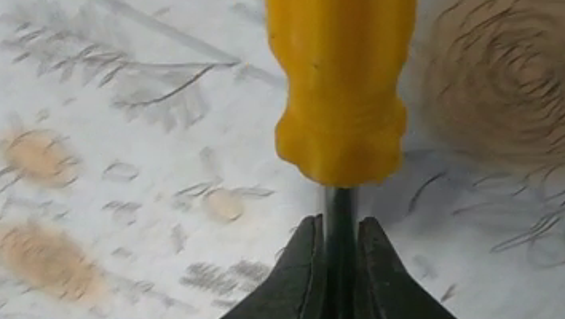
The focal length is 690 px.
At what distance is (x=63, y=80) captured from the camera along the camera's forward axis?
15.7 cm

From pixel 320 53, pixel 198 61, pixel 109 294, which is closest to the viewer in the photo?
pixel 320 53

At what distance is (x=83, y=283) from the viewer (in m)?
0.199

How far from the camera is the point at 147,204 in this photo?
17.2 cm

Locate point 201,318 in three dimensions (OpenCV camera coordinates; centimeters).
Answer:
(-2.1, 4.3, 19.1)

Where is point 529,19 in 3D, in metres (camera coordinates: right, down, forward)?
(0.042, -0.024, 0.115)

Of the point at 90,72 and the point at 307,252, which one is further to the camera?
the point at 90,72

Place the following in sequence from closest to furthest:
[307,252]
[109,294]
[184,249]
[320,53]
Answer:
[320,53] < [307,252] < [184,249] < [109,294]

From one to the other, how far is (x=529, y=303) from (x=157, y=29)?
100 millimetres

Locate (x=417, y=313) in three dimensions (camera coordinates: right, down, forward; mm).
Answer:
(18, 20, 90)

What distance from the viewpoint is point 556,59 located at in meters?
0.117

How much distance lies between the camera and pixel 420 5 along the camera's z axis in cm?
12.0

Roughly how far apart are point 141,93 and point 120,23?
0.016 m

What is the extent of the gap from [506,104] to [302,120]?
52mm

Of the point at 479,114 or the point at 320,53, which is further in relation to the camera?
the point at 479,114

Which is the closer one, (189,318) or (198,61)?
(198,61)

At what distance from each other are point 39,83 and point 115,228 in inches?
1.67

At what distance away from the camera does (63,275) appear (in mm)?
199

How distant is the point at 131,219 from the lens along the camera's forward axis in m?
0.177

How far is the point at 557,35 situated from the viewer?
0.376ft

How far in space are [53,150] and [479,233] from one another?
10.2 centimetres

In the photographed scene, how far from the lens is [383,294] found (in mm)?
97
